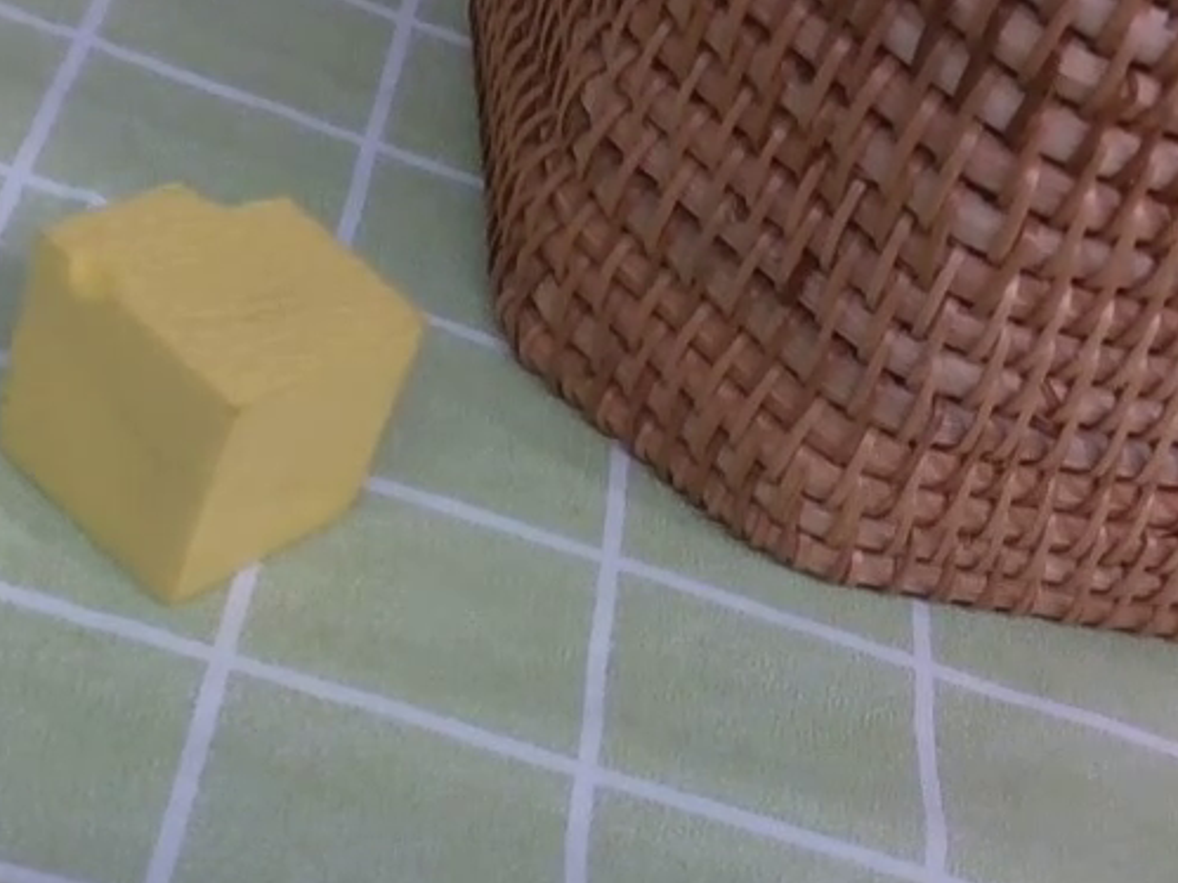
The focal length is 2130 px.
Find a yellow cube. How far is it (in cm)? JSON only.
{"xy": [220, 338], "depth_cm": 24.9}
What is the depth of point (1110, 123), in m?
0.254
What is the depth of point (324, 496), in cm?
27.8
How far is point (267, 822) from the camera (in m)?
0.250
